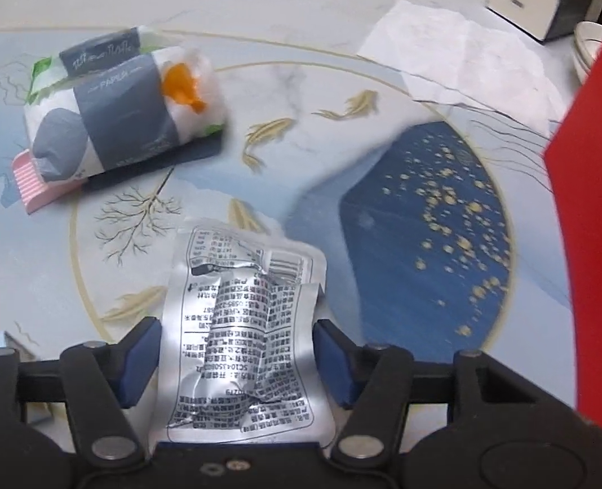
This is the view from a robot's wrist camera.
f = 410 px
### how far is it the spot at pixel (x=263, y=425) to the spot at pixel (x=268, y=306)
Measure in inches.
1.6 in

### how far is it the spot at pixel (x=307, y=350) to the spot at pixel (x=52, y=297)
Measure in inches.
4.9 in

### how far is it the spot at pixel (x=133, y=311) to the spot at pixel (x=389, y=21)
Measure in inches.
12.7 in

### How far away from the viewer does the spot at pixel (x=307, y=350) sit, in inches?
5.3 in

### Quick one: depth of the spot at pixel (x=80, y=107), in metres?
0.178 m

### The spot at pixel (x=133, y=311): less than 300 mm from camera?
yes

